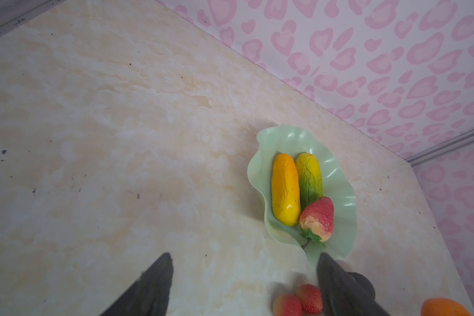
If the yellow fruit located at (285,178) drifted to the left in the image and the small orange located at (440,310) didn't move, would the two get closer horizontally? no
If the arm adds an item to the left end of the row formed by the small orange located at (440,310) and the yellow fruit located at (285,178), which one does it go next to, the yellow fruit located at (285,178) or the small orange located at (440,310)? the yellow fruit
In standard image coordinates, where y grows downward, which of the yellow fruit located at (285,178) or the small orange located at (440,310) has the smaller y value? the yellow fruit
Suppose a haze effect is added that grows stronger toward the top of the picture; which of the yellow fruit located at (285,178) or the small orange located at (440,310) looks hazier? the yellow fruit
